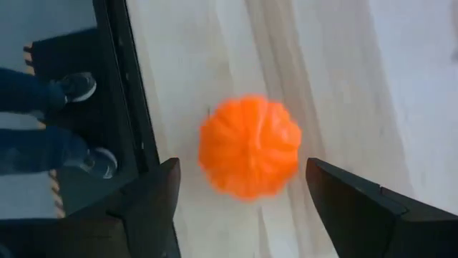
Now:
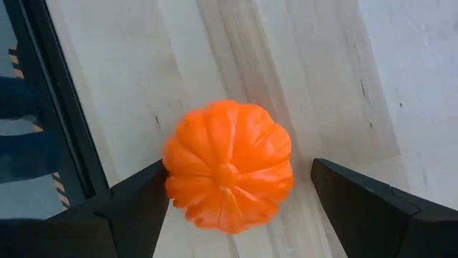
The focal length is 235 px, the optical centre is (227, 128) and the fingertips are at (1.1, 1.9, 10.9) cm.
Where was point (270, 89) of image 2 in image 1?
[303, 96]
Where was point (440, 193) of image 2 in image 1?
[436, 191]
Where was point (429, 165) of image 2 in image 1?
[427, 167]
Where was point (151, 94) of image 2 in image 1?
[206, 90]
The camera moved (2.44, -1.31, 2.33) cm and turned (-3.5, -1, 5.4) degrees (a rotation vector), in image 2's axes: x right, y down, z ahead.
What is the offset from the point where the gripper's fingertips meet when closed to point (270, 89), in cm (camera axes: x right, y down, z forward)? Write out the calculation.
Match in image 1: (303, 96)
Lens distortion: small
Without the rotation = (303, 96) rotated by (3.5, 1, -5.4) degrees = (304, 74)
Disparity in x = 304 - 270 = 34 px
Pixels from centre = 304 - 227 = 77 px
Depth = (focal length * move right - pixels from centre * move ahead) / disparity = (235 * 2.44 - 77 * 2.33) / 34 = (573.4 - 179.41) / 34 = 393.99 / 34 = 11.6 cm
Right of the camera = (x - centre x) * depth / focal length = (270 - 227) * 11.6 / 235 = 2.1 cm
Down from the camera = (y - centre y) * depth / focal length = (89 - 128) * 11.6 / 235 = -1.9 cm
From the fingertips = (right, down, depth) - fingertips = (2.1, -1.9, 11.6) - (1.1, 1.9, 10.9) = (1.0, -3.8, 0.7) cm
Is that point where the fingertips would close? no
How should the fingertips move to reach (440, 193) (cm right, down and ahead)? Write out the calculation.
Match in image 1: (436, 191)
Lens distortion: small
Without the rotation = (436, 191) rotated by (3.5, 1, -5.4) degrees = (445, 157)
Disparity in y = 157 - 193 = -36 px
Pixels from centre = 157 - 128 = 29 px
Depth = (focal length * move down - pixels from centre * move ahead) / disparity = (235 * (-1.31) - 29 * 2.33) / (-36) = (-307.85 - 67.57) / (-36) = -375.42 / (-36) = 10.4 cm
Right of the camera: about 9.6 cm
Down from the camera: about 3.0 cm
From the fingertips = (right, down, depth) - fingertips = (9.6, 3.0, 10.4) - (1.1, 1.9, 10.9) = (8.5, 1.1, -0.5) cm
Is that point where the fingertips would close? no
